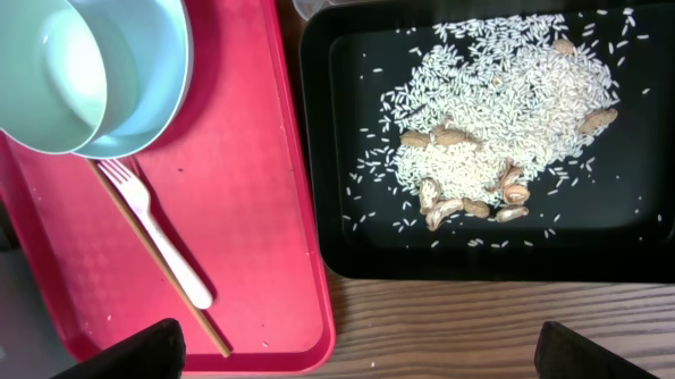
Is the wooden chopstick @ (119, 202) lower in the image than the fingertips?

No.

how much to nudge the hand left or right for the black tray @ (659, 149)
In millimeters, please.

Approximately 205 millimeters right.

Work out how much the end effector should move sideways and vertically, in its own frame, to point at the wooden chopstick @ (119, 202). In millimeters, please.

It's 218 millimeters left and 65 millimeters down in the gripper's frame.

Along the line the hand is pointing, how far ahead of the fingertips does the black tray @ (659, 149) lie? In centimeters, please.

About 17.3 centimeters.

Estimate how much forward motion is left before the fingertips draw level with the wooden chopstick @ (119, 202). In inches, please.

8.9 inches.

